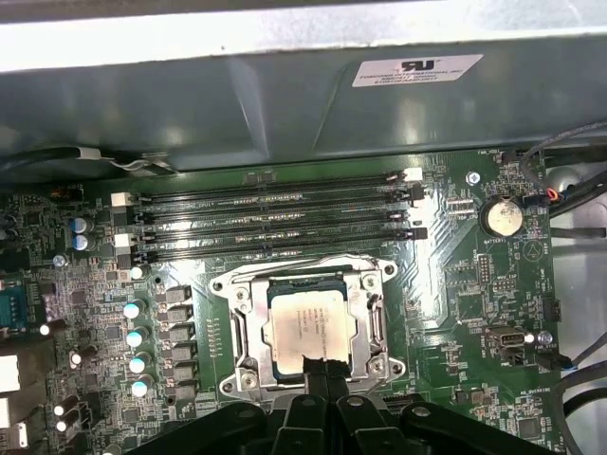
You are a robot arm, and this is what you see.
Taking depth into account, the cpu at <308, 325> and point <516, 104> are 13.8 cm apart.
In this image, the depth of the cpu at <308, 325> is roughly 20.1 cm.
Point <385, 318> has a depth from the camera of 20.8 cm.
